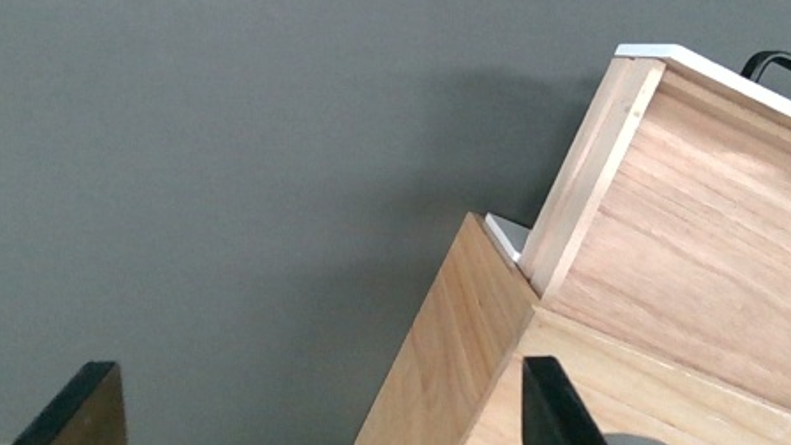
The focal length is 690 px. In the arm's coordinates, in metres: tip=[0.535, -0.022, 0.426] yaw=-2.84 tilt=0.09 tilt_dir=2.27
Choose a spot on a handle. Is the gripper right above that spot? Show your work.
Handle: at (774, 57)
Where the gripper would land: (339, 130)
Offset right in the image ≈ 0.293 m
Offset up in the image ≈ 0.065 m
Image right, in the arm's axes = (cos(yaw), sin(yaw)) = (cos(-2.84), sin(-2.84)) = (-0.955, -0.297)
Image up, in the arm's axes = (-sin(yaw), cos(yaw)) = (0.297, -0.955)
Move = offset right × image right + offset up × image up = 0.293 × (-0.955, -0.297) + 0.065 × (0.297, -0.955) = (-0.261, -0.149) m
Target = tip + move = (0.535, -0.022) + (-0.261, -0.149) = (0.274, -0.171) m
Length of the move = √((-0.261)² + (-0.149)²) = 0.301 m
Lined up (within 0.02 m)? 0.301 ≥ 0.02, so no
